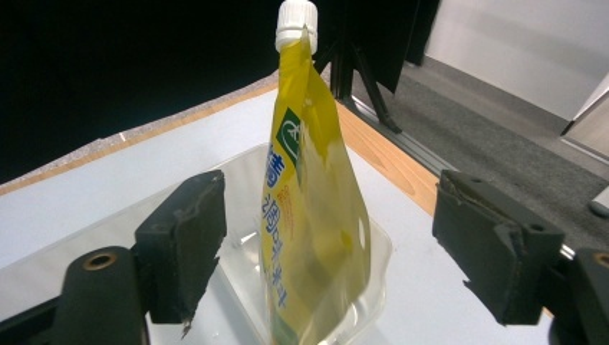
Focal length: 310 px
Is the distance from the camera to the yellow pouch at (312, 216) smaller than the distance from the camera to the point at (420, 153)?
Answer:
Yes.
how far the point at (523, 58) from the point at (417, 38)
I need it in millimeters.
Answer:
521 millimeters.
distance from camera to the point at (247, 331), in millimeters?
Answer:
241 millimeters.
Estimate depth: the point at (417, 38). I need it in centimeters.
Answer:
165.2 centimeters.
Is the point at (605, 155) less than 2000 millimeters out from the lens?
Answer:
Yes.
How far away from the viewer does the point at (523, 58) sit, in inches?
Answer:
52.1 inches.
